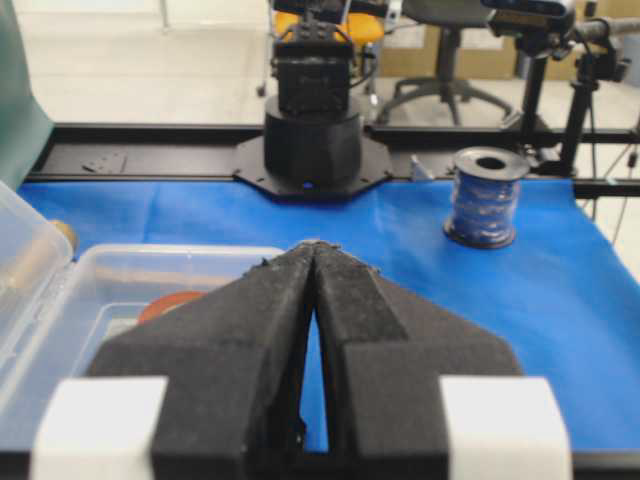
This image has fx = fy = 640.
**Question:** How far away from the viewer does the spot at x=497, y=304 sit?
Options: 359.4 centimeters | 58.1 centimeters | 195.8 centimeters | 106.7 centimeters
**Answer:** 58.1 centimeters

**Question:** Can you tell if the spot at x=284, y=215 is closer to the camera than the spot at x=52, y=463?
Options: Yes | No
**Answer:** No

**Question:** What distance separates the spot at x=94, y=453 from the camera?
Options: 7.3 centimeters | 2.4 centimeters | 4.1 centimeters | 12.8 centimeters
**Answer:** 7.3 centimeters

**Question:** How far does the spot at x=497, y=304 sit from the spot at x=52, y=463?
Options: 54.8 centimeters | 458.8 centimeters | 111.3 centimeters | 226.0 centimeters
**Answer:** 54.8 centimeters

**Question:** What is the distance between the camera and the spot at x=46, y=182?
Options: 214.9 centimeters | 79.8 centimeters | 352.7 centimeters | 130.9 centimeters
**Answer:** 79.8 centimeters

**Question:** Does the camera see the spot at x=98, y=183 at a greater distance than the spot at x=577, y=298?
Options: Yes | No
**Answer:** Yes

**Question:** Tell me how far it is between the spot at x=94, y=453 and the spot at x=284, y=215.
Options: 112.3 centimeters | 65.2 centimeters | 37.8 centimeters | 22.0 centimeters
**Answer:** 65.2 centimeters

